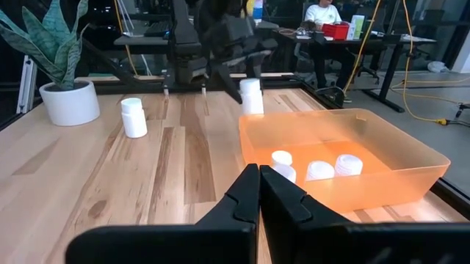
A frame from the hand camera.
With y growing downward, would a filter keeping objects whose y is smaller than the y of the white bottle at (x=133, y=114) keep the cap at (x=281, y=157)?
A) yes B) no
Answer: B) no
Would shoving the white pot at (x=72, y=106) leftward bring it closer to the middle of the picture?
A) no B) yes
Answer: A) no
